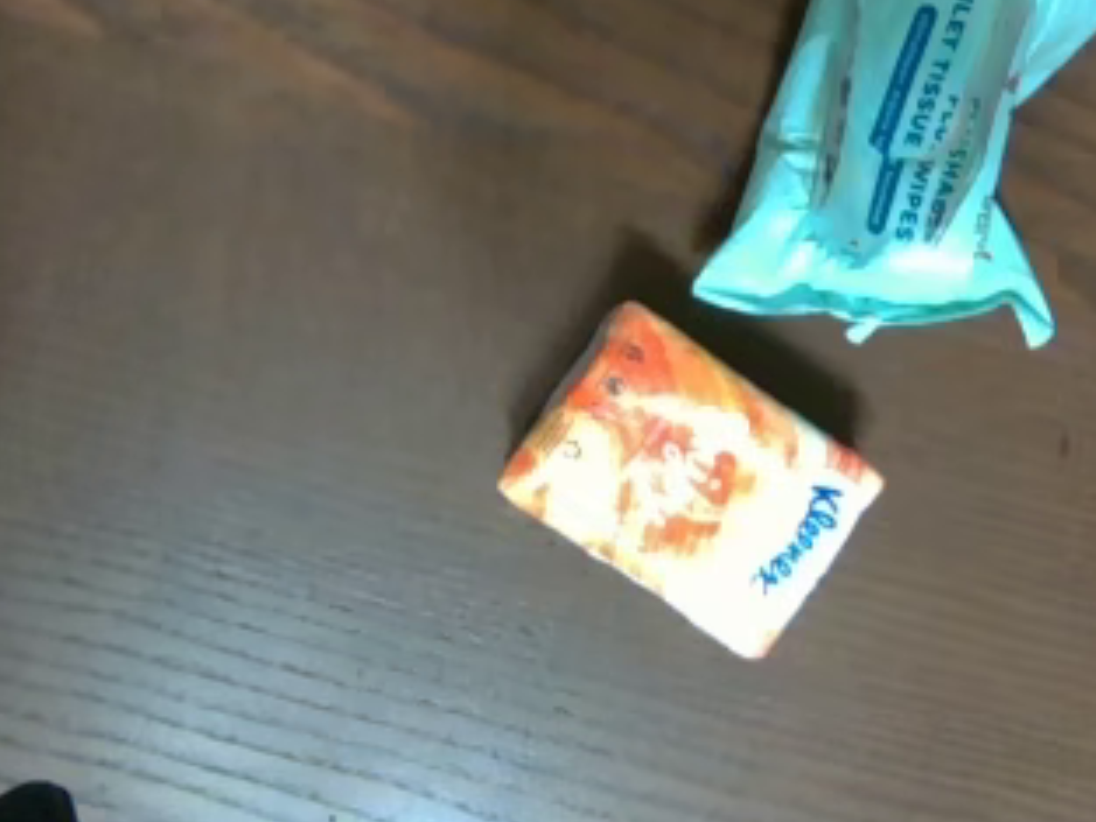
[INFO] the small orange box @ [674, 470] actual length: 3 inches.
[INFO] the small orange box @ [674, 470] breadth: 2 inches.
